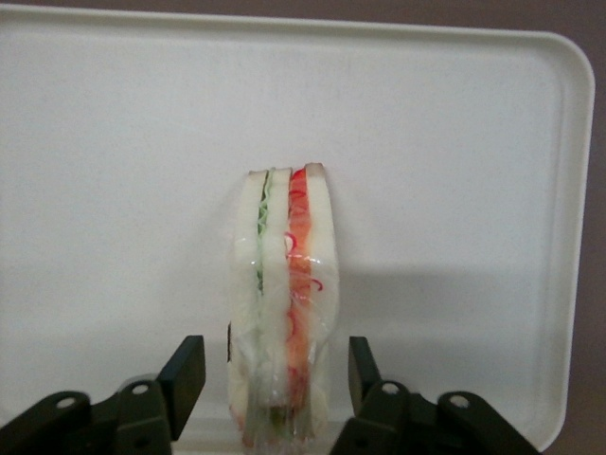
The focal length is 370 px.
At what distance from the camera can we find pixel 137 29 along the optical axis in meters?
0.219

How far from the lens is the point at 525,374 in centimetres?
24.0

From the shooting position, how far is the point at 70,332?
0.231 m

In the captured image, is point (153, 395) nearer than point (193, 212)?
Yes

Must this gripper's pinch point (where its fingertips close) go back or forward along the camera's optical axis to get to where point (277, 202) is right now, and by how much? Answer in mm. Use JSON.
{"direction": "forward", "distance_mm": 30}

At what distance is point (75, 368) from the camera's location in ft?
0.762

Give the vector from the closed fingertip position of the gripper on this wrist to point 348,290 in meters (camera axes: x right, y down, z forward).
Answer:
(0.040, -0.016, 0.070)

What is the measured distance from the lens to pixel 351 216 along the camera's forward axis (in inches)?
9.05

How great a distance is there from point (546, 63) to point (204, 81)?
0.211 meters

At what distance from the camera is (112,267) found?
0.229 m

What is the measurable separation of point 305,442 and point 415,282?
12.4 cm

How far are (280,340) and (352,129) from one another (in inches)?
5.40

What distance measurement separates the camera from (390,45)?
0.733ft

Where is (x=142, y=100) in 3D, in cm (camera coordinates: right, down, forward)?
(-9.9, -8.1, 22.2)

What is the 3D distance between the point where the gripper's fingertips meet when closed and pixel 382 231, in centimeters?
10.5

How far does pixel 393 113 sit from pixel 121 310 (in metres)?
0.210

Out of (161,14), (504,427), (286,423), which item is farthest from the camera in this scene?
(161,14)

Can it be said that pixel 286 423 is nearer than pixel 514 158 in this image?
Yes

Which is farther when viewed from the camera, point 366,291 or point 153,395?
point 366,291

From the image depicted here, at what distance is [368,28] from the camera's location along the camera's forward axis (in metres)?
0.219

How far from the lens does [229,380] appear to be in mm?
153

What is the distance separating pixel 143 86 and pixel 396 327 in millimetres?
217

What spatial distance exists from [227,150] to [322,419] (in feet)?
0.518

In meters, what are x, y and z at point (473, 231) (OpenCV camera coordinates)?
(0.107, 0.000, 0.233)

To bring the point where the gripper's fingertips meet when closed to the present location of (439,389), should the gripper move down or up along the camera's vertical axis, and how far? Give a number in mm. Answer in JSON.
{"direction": "down", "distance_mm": 50}

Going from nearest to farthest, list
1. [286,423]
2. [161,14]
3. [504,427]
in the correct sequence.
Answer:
1. [504,427]
2. [286,423]
3. [161,14]

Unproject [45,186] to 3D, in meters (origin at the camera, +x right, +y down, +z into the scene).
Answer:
(-0.160, -0.028, 0.224)
